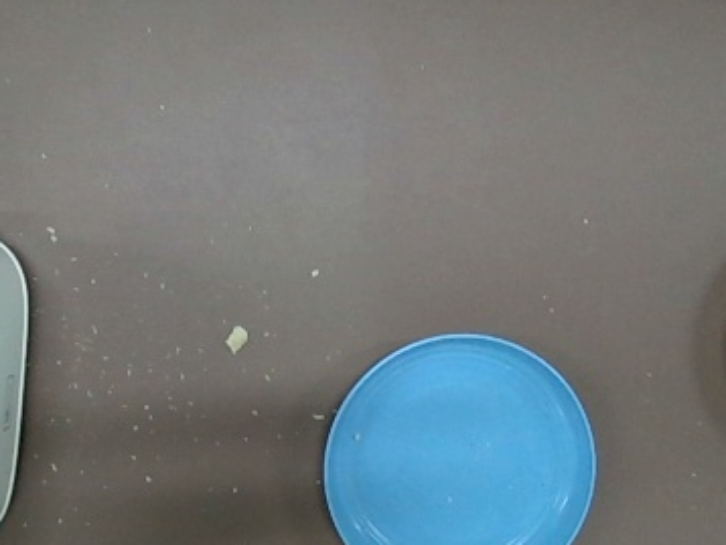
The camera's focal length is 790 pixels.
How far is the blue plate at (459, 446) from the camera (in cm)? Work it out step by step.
Physical size ~ 19.8 cm
Edges: (329, 507), (588, 426)
Size in the image = sqrt((588 - 329)**2 + (507 - 426)**2) = 271 px
Depth = focal length * physical size / size in the image = 790 * 19.8 / 271 = 57.7 cm
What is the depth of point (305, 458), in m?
0.588
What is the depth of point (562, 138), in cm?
58.4
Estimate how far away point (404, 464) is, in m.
0.584
